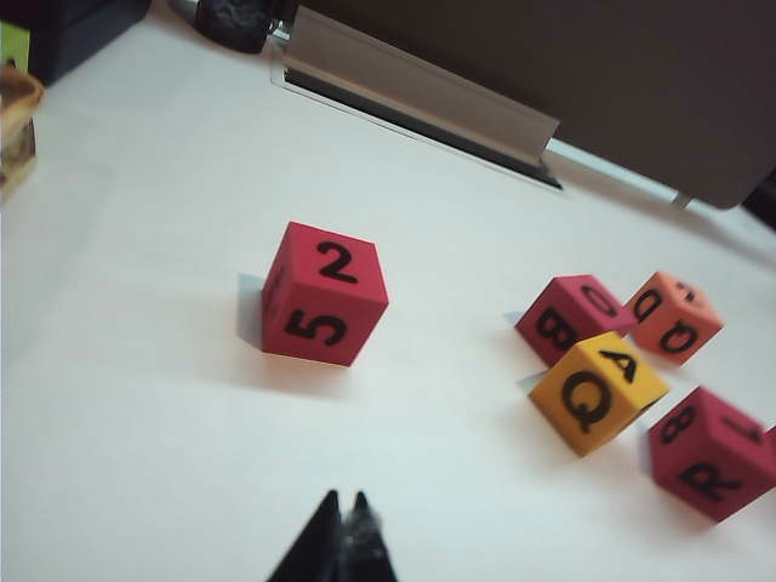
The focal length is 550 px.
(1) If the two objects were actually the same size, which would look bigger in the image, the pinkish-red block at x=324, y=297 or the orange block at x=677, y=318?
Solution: The pinkish-red block.
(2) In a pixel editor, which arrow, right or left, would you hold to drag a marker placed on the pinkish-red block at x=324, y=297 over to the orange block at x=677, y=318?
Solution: Right.
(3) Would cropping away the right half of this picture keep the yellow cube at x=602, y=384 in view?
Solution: No.
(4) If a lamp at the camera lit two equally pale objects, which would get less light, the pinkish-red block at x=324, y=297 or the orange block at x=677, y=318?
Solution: The orange block.
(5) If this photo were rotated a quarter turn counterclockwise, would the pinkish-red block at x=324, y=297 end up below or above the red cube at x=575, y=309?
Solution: Below.
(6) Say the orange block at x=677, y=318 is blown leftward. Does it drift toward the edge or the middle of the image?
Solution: The middle.
